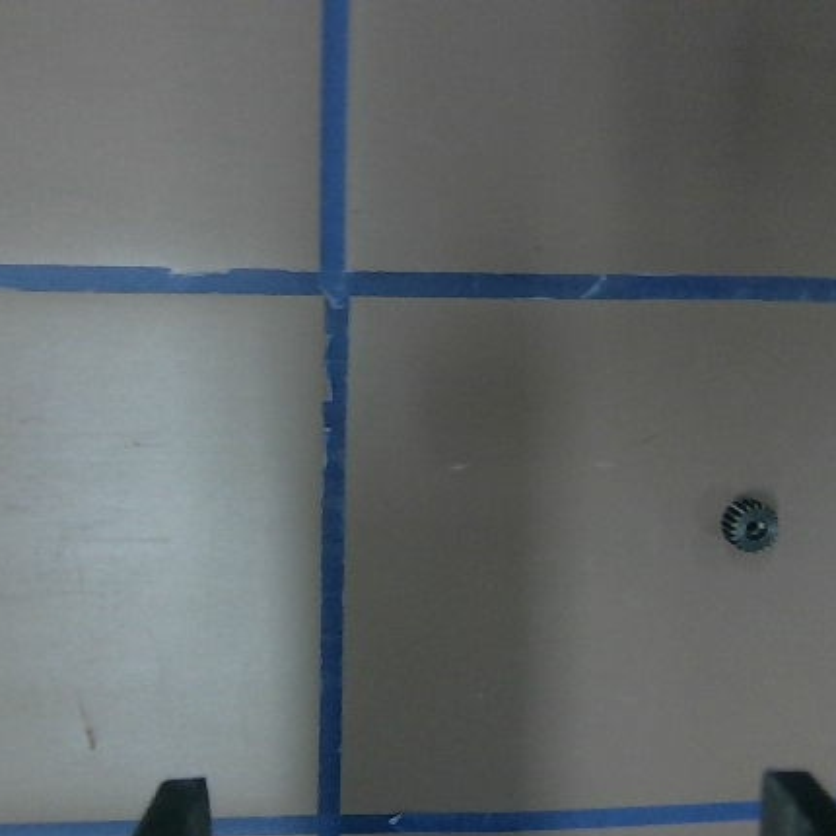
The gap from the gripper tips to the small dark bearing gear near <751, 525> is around 0.27 m.
